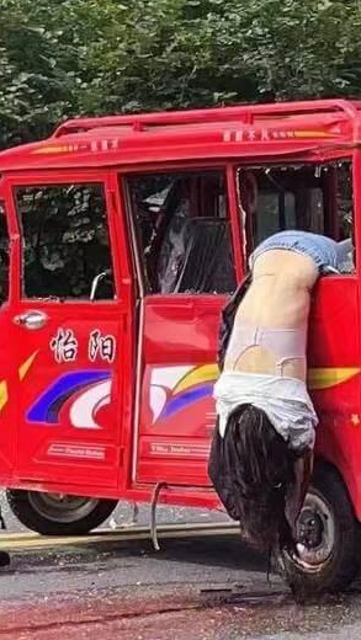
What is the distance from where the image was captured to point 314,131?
8.71 meters

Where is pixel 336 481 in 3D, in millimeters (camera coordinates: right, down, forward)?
(735, 759, 8681)

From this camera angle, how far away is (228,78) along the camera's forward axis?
25.0 meters

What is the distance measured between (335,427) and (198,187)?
152cm

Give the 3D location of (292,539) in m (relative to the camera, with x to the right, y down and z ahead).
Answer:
(0.53, 1.04, 8.74)

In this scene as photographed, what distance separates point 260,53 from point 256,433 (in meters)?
16.9

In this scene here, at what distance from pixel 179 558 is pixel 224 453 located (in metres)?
1.38

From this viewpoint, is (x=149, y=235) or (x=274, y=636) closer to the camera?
(x=274, y=636)

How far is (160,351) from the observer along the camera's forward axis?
953 cm

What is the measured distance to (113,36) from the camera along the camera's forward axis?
2461cm

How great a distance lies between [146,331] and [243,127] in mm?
1209

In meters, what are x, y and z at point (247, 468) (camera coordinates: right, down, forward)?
(0.31, 0.69, 8.58)

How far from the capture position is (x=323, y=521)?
8705mm

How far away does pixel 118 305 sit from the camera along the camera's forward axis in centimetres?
971

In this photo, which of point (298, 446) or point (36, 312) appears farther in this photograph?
point (36, 312)

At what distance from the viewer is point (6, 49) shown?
79.5 feet

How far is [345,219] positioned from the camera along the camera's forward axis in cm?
879

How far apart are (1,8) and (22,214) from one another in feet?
46.3

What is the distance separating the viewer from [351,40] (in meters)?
25.8

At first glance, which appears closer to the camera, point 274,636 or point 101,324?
point 274,636

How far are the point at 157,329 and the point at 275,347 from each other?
114 cm
